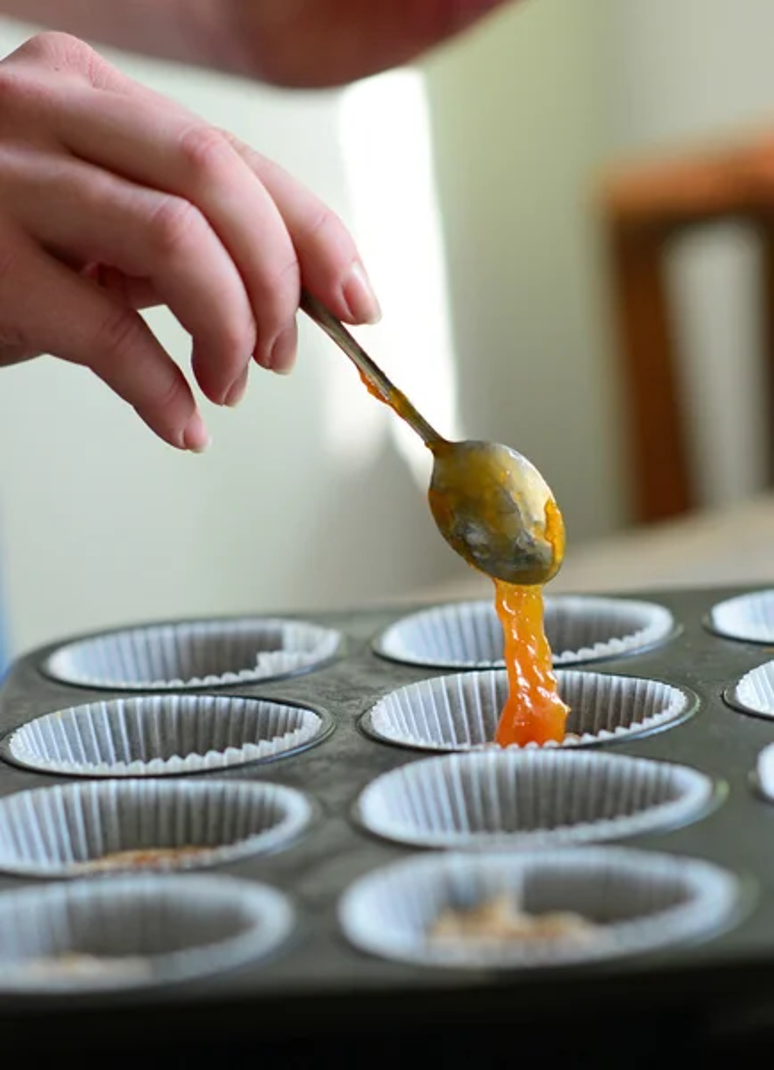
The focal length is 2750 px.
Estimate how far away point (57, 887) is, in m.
0.485
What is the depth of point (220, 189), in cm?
53.6
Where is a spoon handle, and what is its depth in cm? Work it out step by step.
Pixel: (370, 370)
Opposite edges: (302, 291), (436, 444)
Size in pixels = sqrt((436 - 302)^2 + (444 - 291)^2) = 203 px
Physical size ≈ 4.2 cm
Distance from the camera = focal length * physical size / size in pixels = 2750 * 4.2 / 203 = 56.9 cm
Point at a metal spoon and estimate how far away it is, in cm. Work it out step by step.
Pixel: (473, 485)
Opposite edges: (302, 296), (551, 575)
Size in pixels = sqrt((551 - 302)^2 + (575 - 296)^2) = 374 px
Physical size ≈ 8.1 cm
Distance from the camera = focal length * physical size / size in pixels = 2750 * 8.1 / 374 = 59.6 cm
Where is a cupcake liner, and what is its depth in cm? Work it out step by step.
Pixel: (535, 890)
Opposite edges: (339, 915), (735, 897)
Size in pixels = sqrt((735 - 339)^2 + (915 - 897)^2) = 396 px
Physical size ≈ 6.9 cm
Distance from the camera = focal length * physical size / size in pixels = 2750 * 6.9 / 396 = 47.9 cm
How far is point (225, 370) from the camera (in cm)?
55.0
